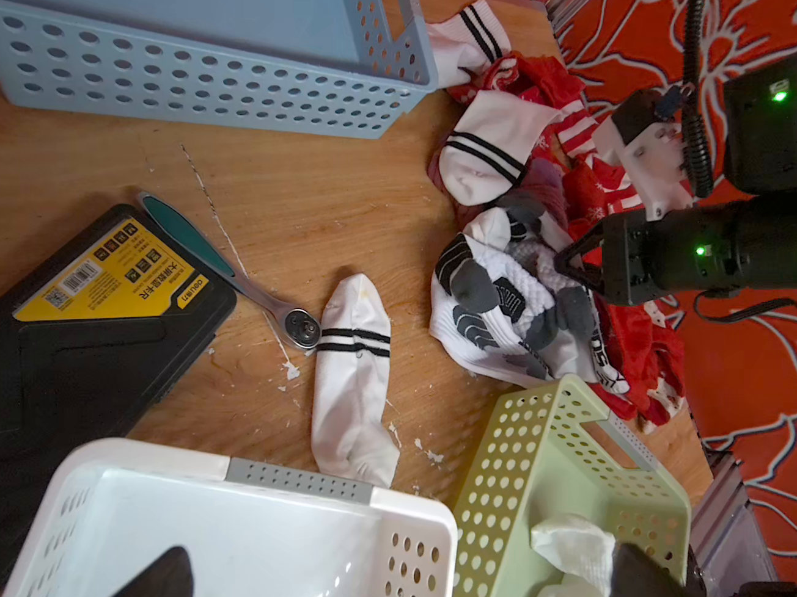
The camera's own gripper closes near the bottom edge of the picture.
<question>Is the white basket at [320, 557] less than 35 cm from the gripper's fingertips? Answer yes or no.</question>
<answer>Yes</answer>
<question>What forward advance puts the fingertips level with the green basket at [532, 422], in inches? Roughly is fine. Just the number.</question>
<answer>8</answer>
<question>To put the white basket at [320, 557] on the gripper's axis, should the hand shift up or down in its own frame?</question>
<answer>down</answer>
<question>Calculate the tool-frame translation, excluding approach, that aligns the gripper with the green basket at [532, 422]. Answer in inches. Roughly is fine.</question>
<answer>right by 4, down by 5</answer>
